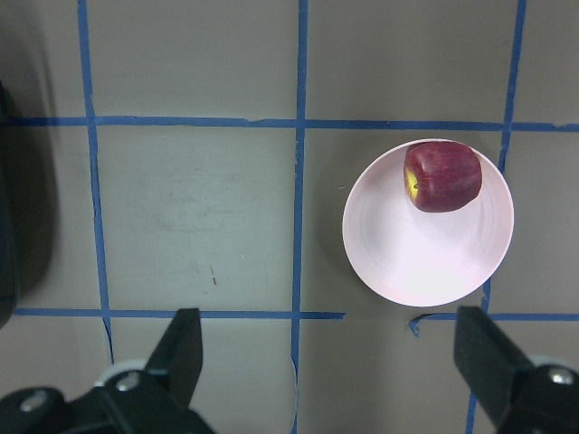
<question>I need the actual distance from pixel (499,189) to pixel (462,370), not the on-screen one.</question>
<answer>~0.391 m</answer>
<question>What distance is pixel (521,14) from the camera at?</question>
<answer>~0.462 m</answer>
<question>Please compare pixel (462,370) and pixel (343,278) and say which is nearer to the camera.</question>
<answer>pixel (462,370)</answer>
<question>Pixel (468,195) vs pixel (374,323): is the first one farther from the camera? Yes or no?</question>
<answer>no</answer>
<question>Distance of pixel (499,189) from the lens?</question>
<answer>~0.479 m</answer>
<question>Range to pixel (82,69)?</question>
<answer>~0.465 m</answer>
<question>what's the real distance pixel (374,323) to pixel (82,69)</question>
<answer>~0.453 m</answer>
